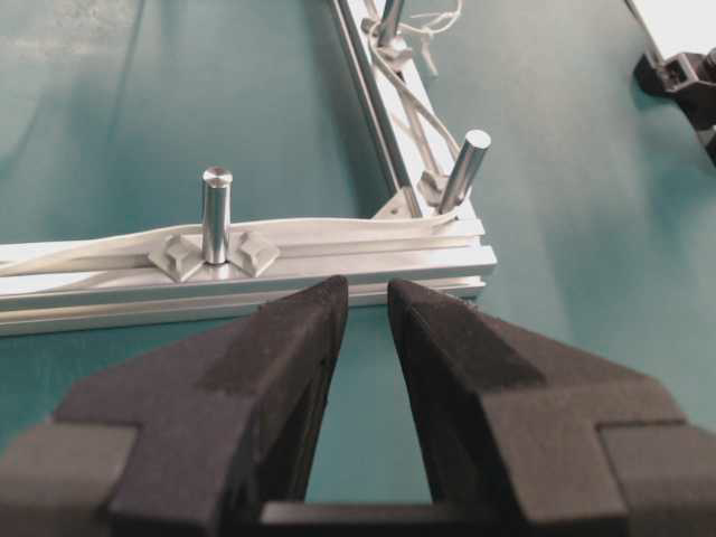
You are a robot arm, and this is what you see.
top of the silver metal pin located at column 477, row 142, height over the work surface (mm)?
It reaches 84 mm.
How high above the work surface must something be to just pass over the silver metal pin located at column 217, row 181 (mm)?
It reaches 84 mm.
